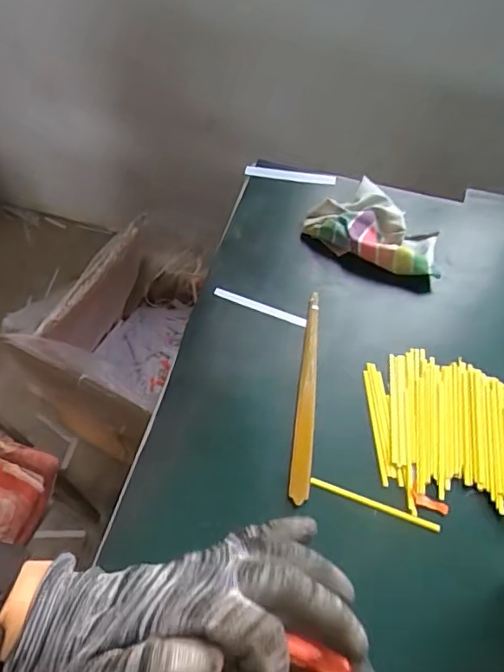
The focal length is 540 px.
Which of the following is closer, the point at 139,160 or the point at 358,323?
the point at 358,323

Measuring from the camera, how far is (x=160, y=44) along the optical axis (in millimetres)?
1145

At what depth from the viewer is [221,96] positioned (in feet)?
3.971

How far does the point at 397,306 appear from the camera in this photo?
564mm

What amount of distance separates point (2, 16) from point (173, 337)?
0.816 meters

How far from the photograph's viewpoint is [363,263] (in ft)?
1.928

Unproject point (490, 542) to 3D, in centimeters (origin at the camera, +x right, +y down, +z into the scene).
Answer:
(19.1, 16.5, 43.0)

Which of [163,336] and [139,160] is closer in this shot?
[163,336]

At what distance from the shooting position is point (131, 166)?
4.778 feet

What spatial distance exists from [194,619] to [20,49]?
1.400m

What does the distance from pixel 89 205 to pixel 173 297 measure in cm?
59.1

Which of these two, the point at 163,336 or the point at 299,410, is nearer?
the point at 299,410

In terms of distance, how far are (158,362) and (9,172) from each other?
0.842 m

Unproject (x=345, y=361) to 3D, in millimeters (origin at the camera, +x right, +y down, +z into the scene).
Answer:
(92, 25, 528)

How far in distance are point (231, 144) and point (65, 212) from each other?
54.6 cm

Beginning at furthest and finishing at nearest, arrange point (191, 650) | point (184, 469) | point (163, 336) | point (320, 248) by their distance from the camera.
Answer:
point (163, 336)
point (320, 248)
point (184, 469)
point (191, 650)

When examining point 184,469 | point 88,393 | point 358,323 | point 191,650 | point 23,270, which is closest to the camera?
point 191,650

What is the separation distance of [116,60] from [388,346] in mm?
1052

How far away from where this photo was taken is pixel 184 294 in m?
1.169

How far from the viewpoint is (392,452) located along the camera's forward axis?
1.537 ft

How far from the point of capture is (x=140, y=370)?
3.620 ft

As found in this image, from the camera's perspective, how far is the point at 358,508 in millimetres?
448

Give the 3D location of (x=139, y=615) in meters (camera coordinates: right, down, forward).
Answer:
(-0.050, 0.123, 0.237)
